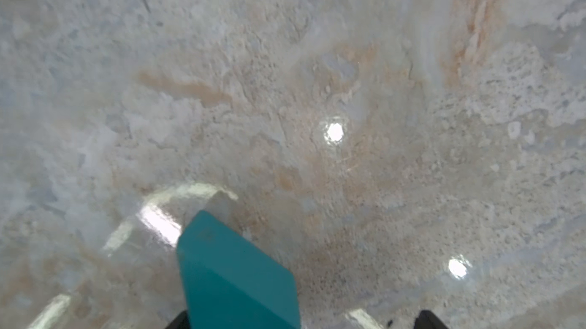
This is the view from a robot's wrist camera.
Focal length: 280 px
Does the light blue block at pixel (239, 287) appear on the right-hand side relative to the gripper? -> nope
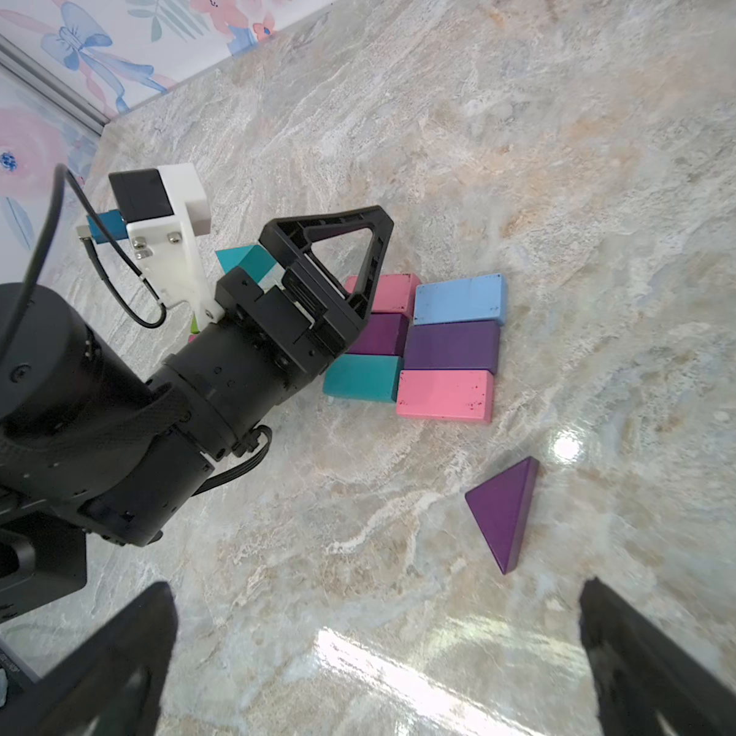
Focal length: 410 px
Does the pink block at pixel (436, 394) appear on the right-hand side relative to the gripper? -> yep
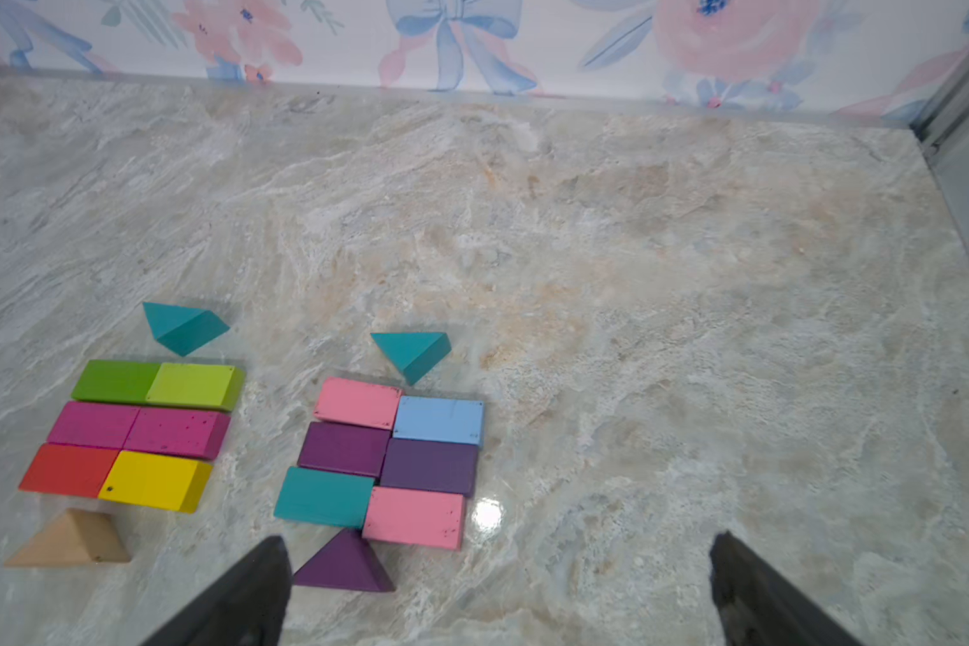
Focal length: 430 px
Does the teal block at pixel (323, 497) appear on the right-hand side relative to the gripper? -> nope
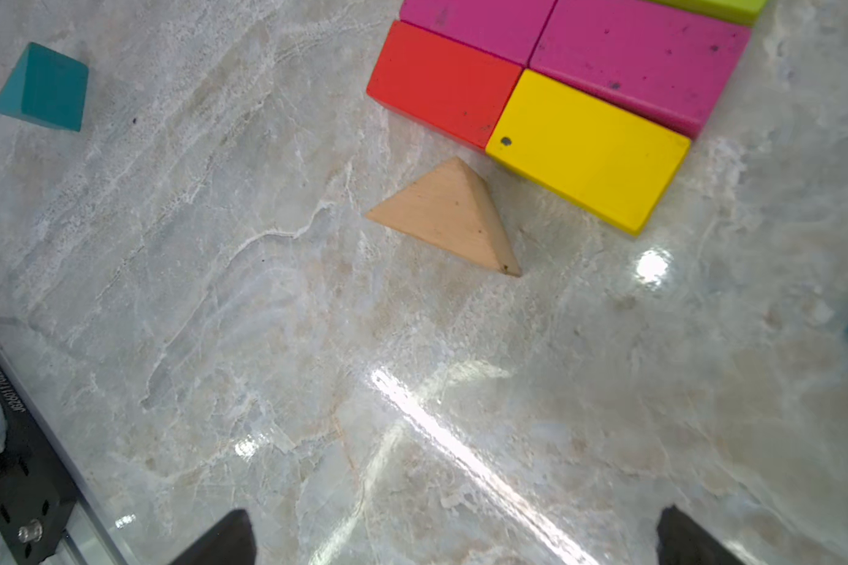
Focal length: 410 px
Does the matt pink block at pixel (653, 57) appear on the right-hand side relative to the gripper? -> yep
